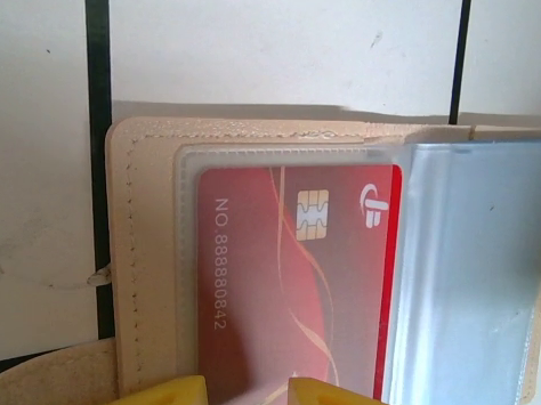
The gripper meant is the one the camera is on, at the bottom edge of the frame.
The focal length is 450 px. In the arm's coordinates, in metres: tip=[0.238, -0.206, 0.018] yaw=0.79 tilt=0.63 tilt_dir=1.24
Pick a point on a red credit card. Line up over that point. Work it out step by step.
Red credit card: pixel (299, 288)
Spot straight below the gripper: (236, 389)
Error right in the image ≈ 0.016 m
Error up in the image ≈ 0.020 m
Image right, in the arm's axes = (cos(yaw), sin(yaw)) = (cos(0.79), sin(0.79)) = (0.704, 0.710)
Image up, in the arm's axes = (-sin(yaw), cos(yaw)) = (-0.710, 0.704)
Move = error right · image right + error up · image up = 0.016 · (0.704, 0.710) + 0.020 · (-0.710, 0.704) = (-0.003, 0.025) m
Target = tip + move = (0.238, -0.206) + (-0.003, 0.025) = (0.235, -0.181) m
Length of the move = √((-0.003)² + 0.025²) = 0.025 m
Already lined up (within 0.02 m)? 0.025 ≥ 0.02, so no
